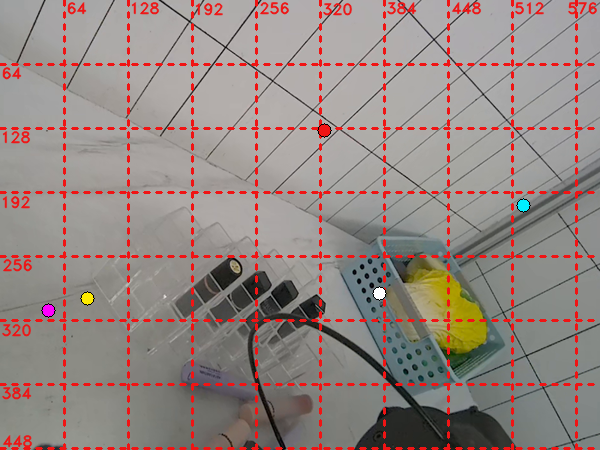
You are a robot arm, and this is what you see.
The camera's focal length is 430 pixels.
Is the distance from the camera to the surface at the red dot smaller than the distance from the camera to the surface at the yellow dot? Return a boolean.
false
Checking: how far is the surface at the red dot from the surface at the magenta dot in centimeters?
43.7 cm
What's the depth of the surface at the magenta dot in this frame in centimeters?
30.5 cm
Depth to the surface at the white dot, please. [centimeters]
64.4 cm
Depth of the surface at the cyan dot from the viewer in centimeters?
89.5 cm
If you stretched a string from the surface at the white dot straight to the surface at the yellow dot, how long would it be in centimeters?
41.9 cm
